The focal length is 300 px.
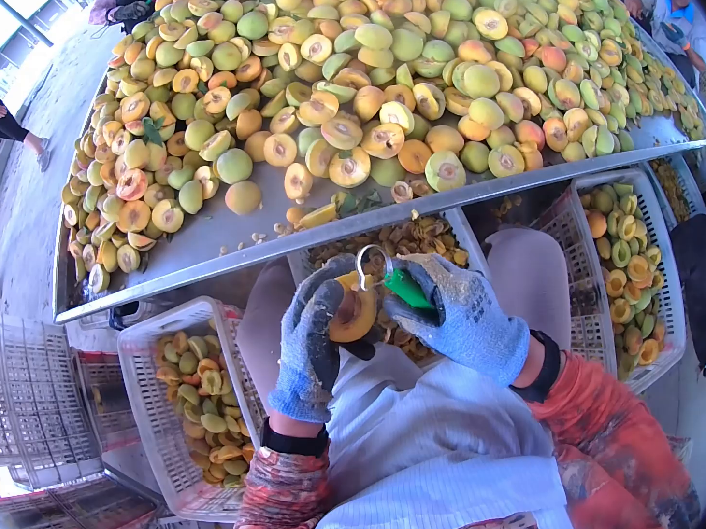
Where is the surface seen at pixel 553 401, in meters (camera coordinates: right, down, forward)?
(0.190, 0.125, 0.207)

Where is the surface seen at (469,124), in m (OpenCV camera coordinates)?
(0.195, -0.226, 0.419)

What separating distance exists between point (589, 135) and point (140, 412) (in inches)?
46.40

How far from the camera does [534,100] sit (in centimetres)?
40.7

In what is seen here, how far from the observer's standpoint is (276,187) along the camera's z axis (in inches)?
18.91

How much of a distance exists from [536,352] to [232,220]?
18.85 inches

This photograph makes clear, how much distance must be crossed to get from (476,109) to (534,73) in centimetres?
21.1

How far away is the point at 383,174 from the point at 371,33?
0.257 m

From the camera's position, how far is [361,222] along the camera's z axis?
39.0 centimetres

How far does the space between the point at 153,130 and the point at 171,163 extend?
8.2 cm

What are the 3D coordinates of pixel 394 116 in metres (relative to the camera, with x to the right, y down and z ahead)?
(0.067, -0.226, 0.413)

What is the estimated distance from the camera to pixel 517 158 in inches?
15.95

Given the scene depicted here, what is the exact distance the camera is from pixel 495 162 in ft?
1.345

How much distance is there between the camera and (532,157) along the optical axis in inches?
15.82

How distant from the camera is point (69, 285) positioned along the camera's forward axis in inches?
20.33

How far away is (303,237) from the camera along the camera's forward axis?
1.286 feet

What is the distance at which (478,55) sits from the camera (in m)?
0.401
